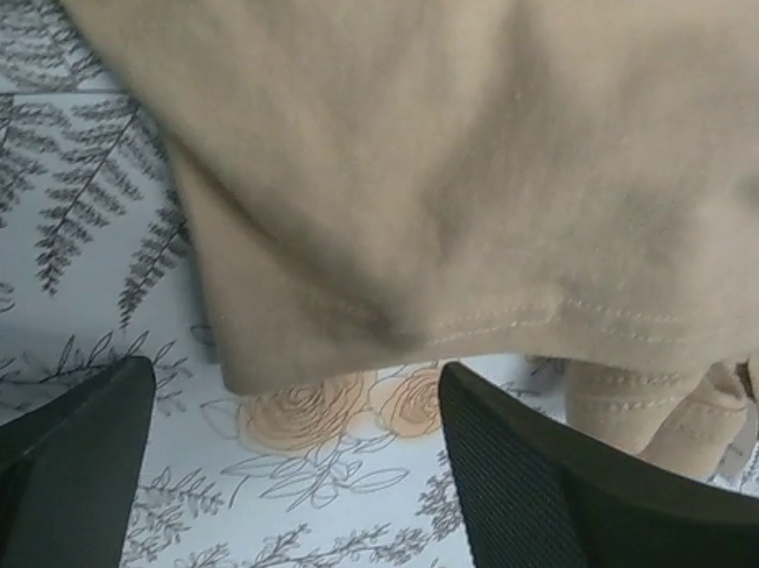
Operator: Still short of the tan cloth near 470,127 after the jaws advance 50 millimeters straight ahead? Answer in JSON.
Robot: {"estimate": false}
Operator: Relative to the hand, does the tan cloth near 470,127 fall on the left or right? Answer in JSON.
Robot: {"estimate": "right"}
